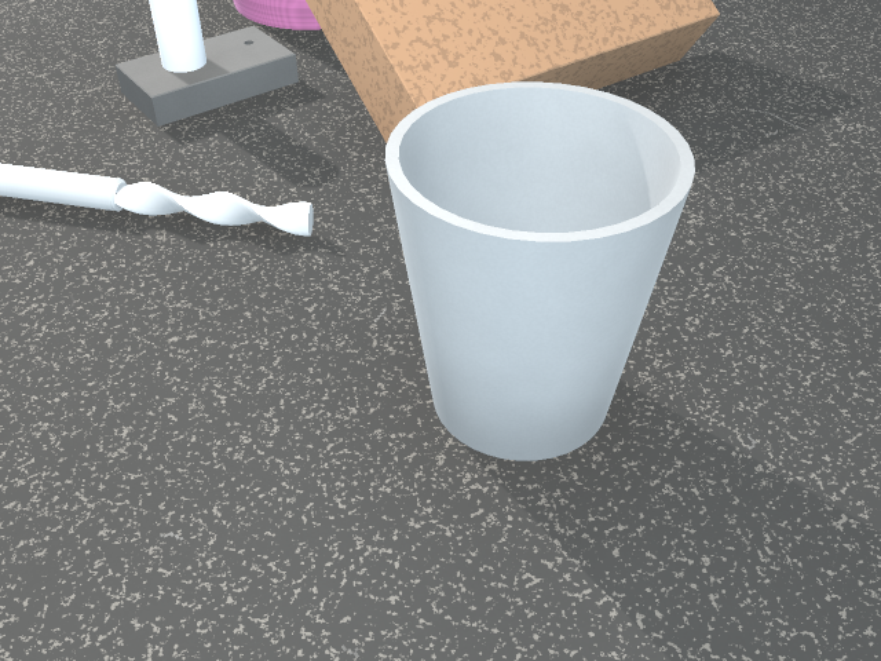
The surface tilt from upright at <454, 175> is 8 deg.
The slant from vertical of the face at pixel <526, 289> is 8 deg.
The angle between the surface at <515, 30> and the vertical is 57 deg.
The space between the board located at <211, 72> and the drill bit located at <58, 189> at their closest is 5 centimeters.
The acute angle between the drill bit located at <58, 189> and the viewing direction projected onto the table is 77 deg.
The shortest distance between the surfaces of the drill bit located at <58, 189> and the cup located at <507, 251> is 7 centimeters.
